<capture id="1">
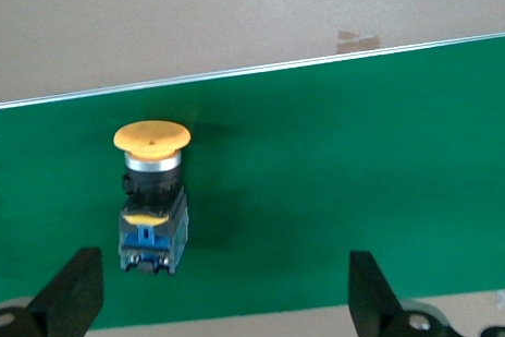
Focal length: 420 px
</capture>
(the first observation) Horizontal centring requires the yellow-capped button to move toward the right.
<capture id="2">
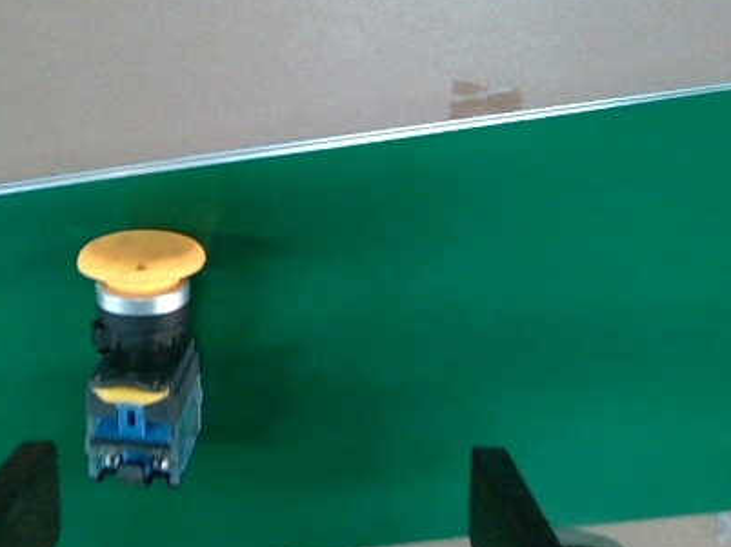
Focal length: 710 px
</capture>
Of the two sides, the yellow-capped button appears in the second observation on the left.
